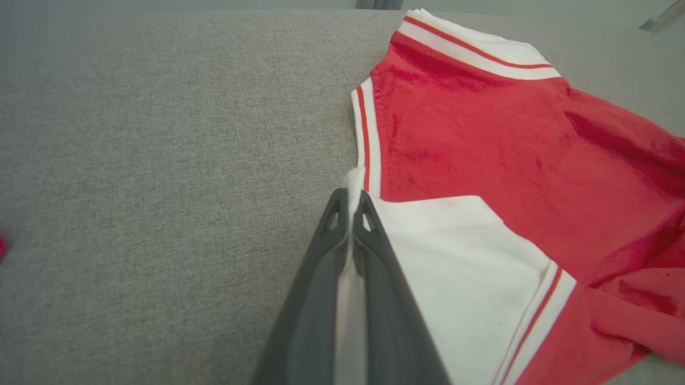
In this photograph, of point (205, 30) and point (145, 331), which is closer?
point (145, 331)

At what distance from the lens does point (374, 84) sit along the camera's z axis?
172mm

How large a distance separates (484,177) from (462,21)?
22.0cm

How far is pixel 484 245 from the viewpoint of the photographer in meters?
0.143

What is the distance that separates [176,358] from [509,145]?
22.8cm

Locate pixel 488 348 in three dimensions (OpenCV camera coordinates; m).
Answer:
(0.067, 0.076, 0.118)

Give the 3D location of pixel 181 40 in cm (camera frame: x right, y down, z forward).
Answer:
(-12.1, -10.8, 19.0)

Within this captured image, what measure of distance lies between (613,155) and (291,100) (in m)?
0.261

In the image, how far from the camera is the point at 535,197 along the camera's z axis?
170 mm

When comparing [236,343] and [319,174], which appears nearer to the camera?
[236,343]

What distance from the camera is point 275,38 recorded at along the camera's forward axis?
0.208 meters

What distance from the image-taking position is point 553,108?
0.662 ft

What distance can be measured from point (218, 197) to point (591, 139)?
0.284m

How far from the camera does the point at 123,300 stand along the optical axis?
0.371 ft

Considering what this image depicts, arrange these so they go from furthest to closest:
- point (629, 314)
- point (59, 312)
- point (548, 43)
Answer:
1. point (548, 43)
2. point (629, 314)
3. point (59, 312)

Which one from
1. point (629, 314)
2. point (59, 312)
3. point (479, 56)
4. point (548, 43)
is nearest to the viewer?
point (59, 312)

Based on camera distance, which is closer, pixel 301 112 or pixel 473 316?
pixel 473 316

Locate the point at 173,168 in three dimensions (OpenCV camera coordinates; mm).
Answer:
(-94, -9, 143)

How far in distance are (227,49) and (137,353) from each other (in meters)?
0.194

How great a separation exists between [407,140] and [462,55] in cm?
8.4

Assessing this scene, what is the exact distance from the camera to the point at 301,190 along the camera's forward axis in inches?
5.89

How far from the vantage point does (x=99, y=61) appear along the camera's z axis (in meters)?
0.169

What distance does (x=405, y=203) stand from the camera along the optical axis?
0.151 meters
